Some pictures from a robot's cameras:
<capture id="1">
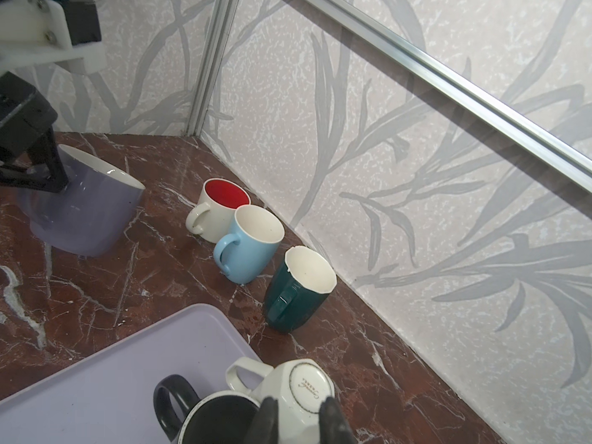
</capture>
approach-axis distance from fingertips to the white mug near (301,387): 12cm
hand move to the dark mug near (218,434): left by 6cm; down by 14cm; forward by 8cm
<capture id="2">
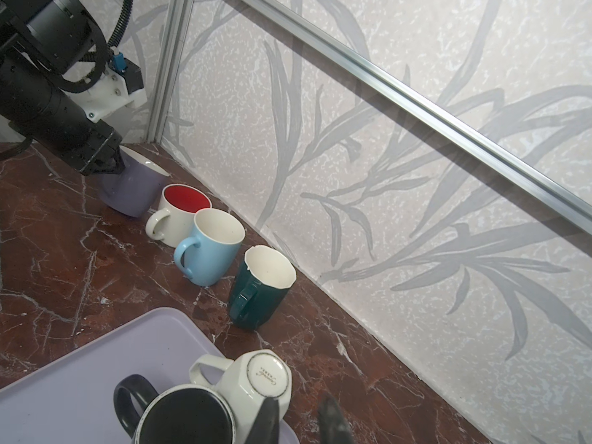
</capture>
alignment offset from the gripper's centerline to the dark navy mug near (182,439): left by 9cm; down by 15cm
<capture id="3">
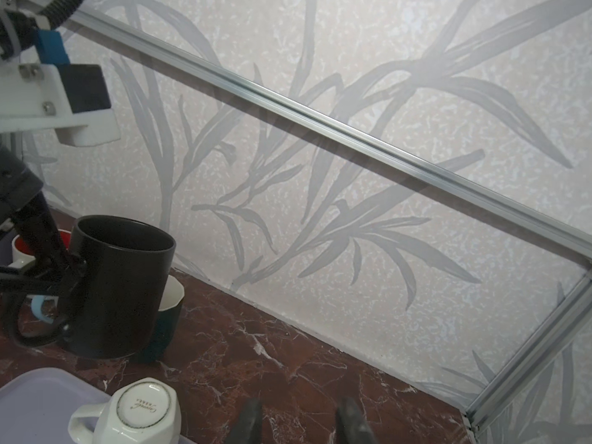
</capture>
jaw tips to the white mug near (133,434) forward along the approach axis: 9cm
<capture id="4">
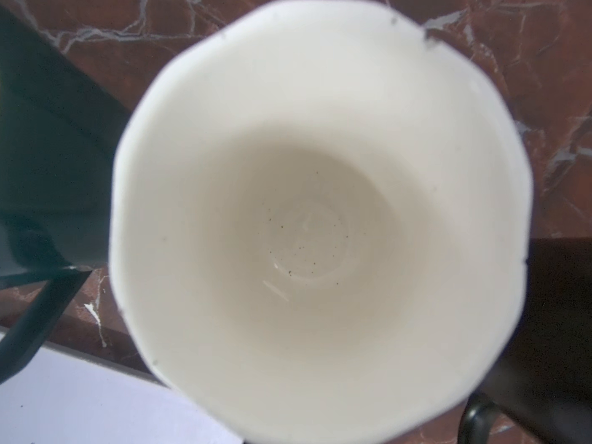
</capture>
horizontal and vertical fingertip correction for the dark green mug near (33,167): left by 6cm; up by 7cm
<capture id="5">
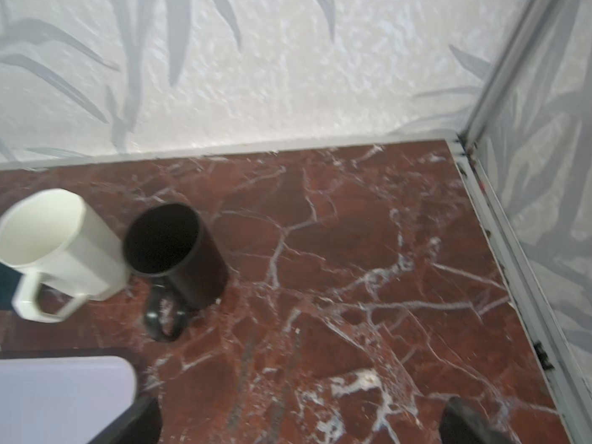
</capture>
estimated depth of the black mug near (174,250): 33cm
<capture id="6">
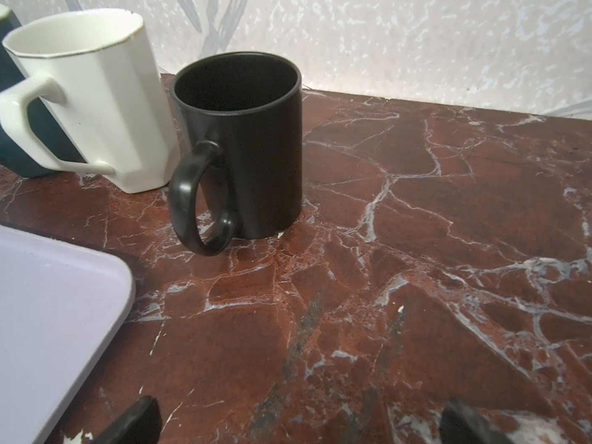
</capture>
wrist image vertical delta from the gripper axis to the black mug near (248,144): up by 6cm
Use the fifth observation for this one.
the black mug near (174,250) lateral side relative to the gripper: left
